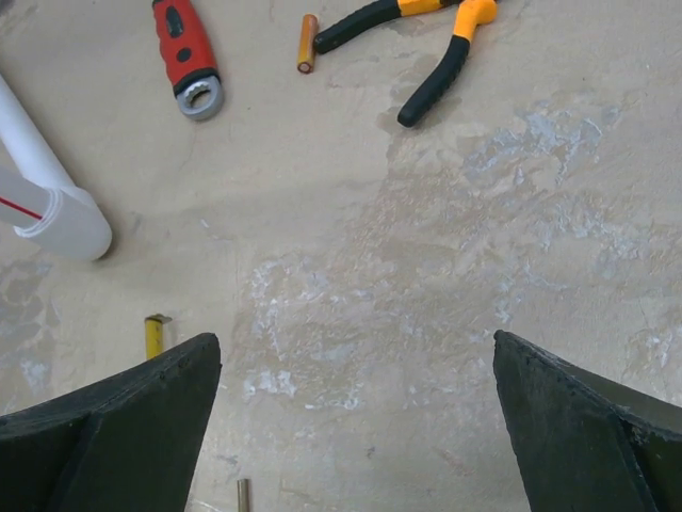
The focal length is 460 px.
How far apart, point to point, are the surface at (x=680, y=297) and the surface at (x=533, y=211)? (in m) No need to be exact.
0.07 meters.
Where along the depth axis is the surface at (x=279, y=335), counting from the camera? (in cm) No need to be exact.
24 centimeters.
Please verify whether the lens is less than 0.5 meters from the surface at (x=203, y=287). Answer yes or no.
Yes.
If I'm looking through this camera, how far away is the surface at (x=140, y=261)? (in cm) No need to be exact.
29 centimeters.
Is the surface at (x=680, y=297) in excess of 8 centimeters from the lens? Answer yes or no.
Yes.
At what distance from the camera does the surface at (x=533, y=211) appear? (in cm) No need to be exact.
22 centimeters.
